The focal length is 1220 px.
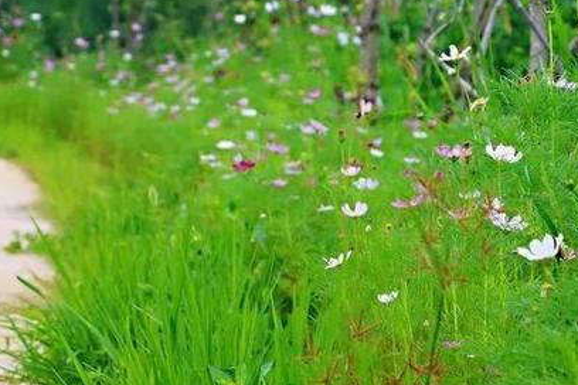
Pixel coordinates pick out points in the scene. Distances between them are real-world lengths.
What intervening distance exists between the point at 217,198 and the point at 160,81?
21.8ft

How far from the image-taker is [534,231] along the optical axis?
2.58 m

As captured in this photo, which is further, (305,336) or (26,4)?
(26,4)

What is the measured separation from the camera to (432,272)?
2480 millimetres

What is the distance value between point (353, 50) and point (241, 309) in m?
5.14

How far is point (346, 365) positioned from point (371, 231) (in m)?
0.70

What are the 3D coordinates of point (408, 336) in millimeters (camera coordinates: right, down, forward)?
(250, 301, 2561)

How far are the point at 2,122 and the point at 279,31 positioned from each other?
260cm

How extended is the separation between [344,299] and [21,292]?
238 cm

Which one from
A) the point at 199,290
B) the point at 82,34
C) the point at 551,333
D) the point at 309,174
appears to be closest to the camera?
the point at 551,333

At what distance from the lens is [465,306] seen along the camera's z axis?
8.46ft

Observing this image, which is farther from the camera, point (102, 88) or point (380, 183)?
point (102, 88)

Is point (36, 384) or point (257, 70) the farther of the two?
point (257, 70)

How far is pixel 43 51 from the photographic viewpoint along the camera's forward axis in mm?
15325

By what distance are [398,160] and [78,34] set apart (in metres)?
14.0

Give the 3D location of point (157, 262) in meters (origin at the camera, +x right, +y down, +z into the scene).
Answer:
(-0.41, 0.22, 3.84)

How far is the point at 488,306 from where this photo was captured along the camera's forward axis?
2344 millimetres

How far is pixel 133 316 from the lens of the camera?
3.28m

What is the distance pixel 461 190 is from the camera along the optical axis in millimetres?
2944

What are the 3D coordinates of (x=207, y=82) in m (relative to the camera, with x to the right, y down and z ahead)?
(-0.66, -0.89, 9.80)

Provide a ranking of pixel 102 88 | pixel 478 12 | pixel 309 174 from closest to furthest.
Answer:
pixel 309 174, pixel 478 12, pixel 102 88

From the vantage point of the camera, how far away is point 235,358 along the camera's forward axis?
9.28ft

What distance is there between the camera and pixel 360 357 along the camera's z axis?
252 centimetres
